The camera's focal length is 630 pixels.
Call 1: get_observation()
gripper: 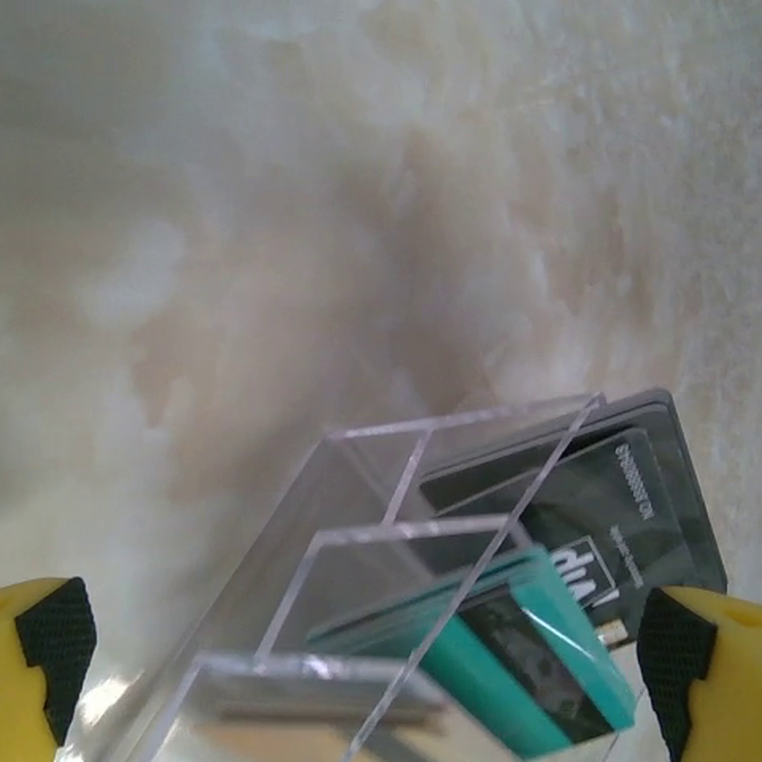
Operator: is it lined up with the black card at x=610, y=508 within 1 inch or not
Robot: No.
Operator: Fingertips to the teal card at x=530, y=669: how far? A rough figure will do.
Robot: Around 3 inches to the teal card at x=530, y=669.
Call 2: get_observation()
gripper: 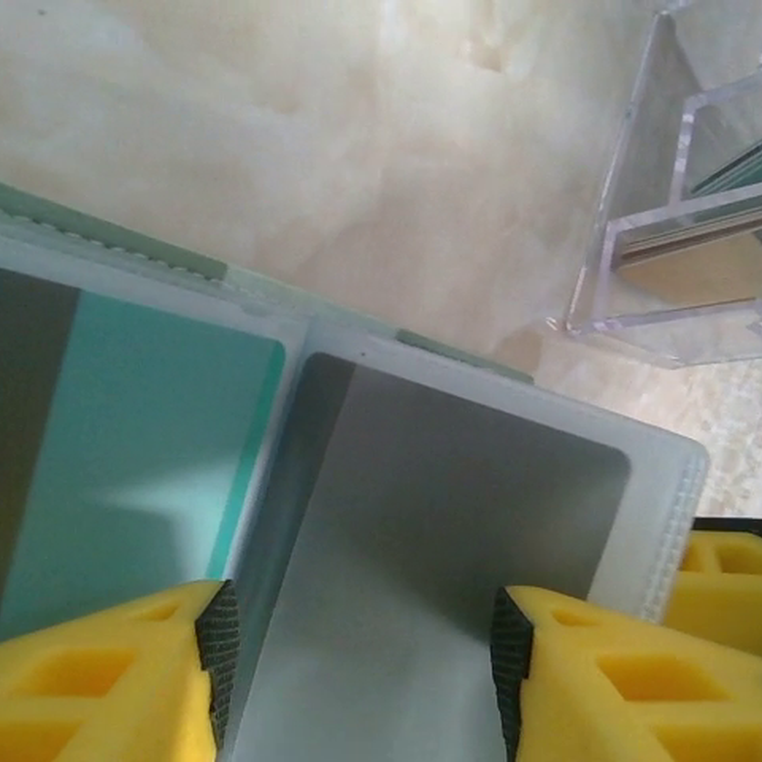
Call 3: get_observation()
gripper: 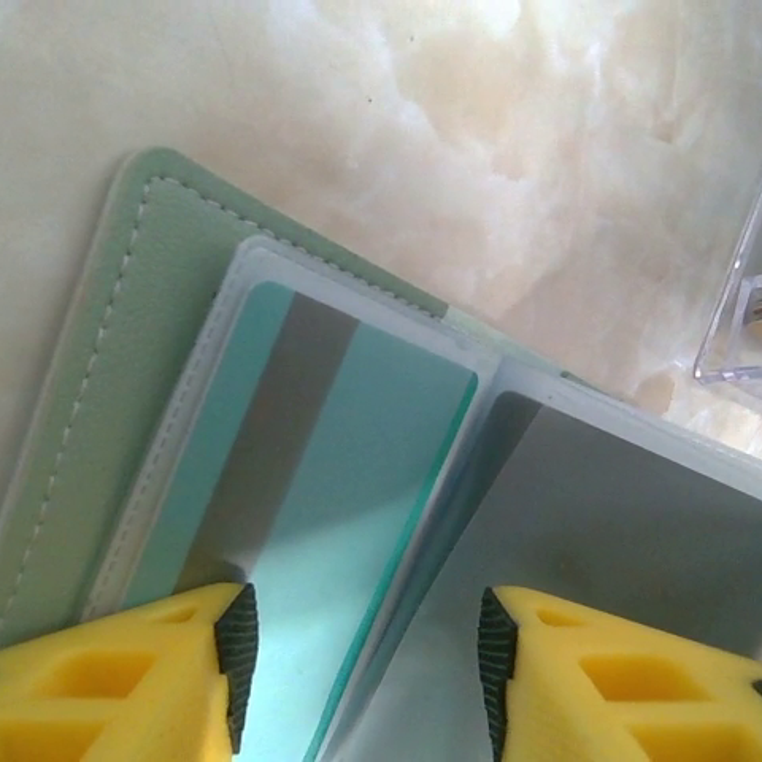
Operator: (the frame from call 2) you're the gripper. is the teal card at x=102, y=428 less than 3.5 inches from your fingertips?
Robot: Yes.
